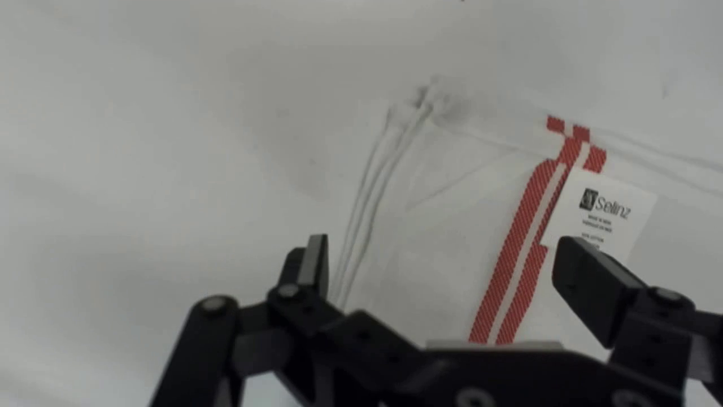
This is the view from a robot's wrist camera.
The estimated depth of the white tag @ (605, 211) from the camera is 8.2 inches.
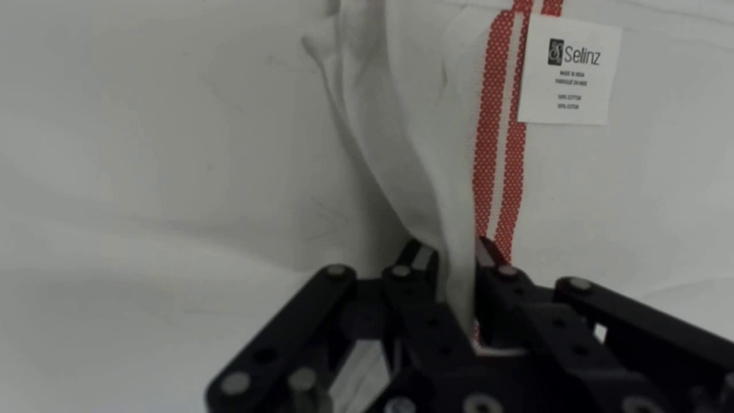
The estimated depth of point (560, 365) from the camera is 3.4 inches.
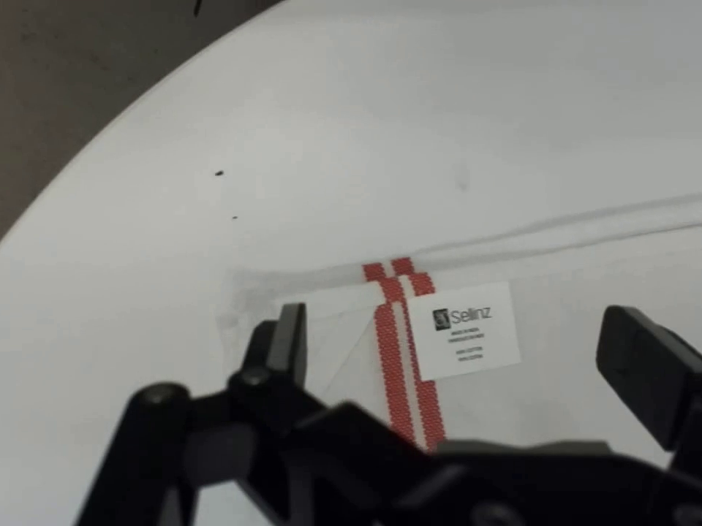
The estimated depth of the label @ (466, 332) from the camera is 10.4 inches.
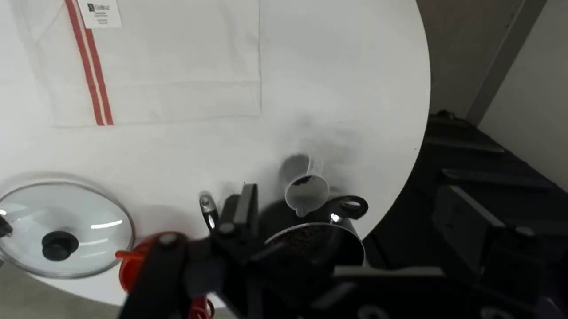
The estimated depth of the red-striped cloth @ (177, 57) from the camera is 19.9 inches.
